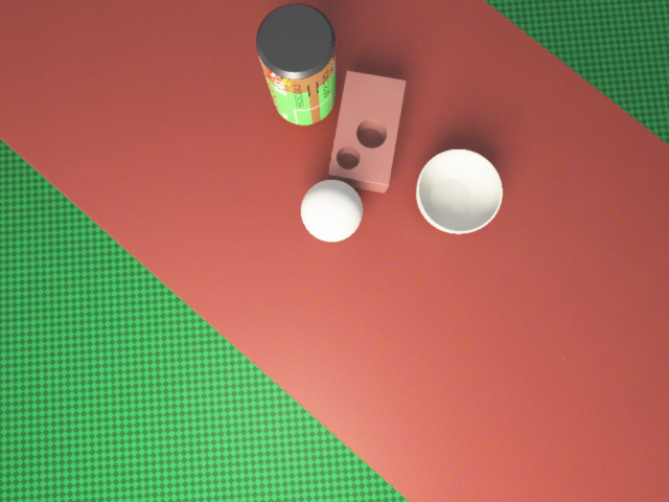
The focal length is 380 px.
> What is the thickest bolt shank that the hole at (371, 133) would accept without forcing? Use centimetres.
around 3 centimetres
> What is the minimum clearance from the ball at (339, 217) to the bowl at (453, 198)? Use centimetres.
around 6 centimetres
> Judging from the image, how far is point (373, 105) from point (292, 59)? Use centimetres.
around 11 centimetres
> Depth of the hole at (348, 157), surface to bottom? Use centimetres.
around 2 centimetres
